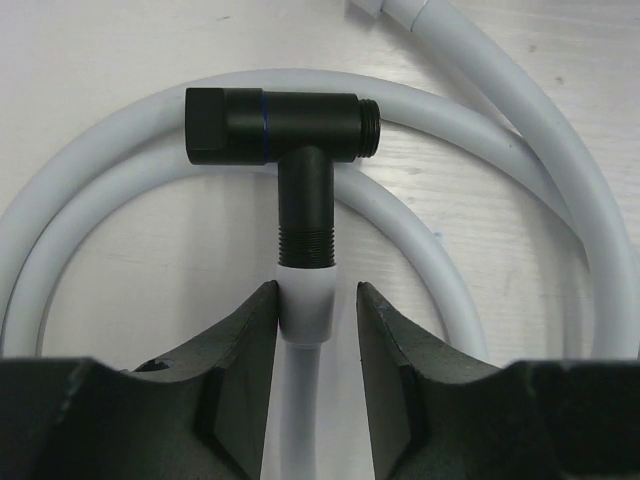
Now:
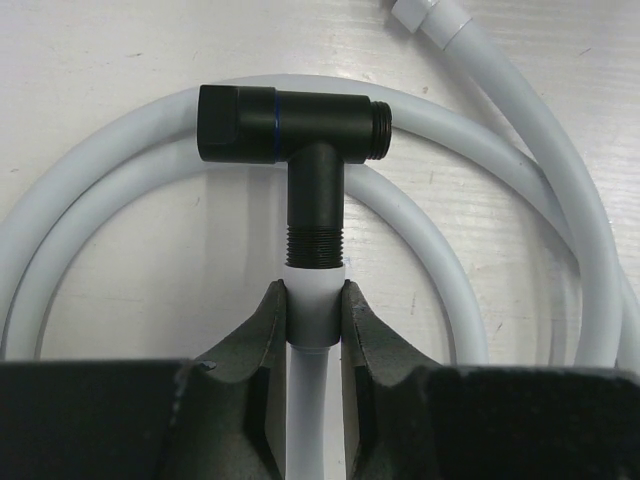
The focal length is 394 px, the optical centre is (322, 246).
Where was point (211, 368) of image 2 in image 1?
on the gripper
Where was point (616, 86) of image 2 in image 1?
out of view
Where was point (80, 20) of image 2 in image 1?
out of view
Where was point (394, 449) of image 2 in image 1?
on the gripper
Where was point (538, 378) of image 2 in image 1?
on the gripper
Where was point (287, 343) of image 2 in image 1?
on the gripper
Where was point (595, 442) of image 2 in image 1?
on the gripper
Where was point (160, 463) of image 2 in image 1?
on the gripper
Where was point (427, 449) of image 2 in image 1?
on the gripper
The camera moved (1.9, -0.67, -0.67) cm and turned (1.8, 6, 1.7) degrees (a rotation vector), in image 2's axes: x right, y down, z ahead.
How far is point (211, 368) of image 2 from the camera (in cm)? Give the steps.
In image 1: it moves with the camera, so can't triangulate
Depth by eye ≈ 7.1 cm
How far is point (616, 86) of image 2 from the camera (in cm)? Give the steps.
In image 1: out of view, so can't triangulate
Depth by eye ≈ 18.0 cm
